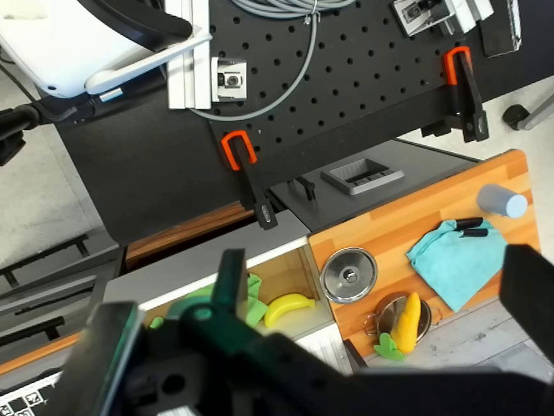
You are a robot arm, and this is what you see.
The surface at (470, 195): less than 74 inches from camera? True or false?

true

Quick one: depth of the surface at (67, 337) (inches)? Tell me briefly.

Roughly 28.7 inches.

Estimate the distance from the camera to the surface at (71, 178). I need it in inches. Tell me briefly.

47.5 inches from the camera.

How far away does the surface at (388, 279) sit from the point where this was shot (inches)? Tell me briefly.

The depth is 31.5 inches.

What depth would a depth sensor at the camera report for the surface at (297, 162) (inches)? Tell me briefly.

It's about 21.4 inches away.

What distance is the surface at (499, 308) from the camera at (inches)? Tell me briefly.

It's 33.5 inches away.

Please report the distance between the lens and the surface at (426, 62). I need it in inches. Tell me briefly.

Around 21.2 inches.

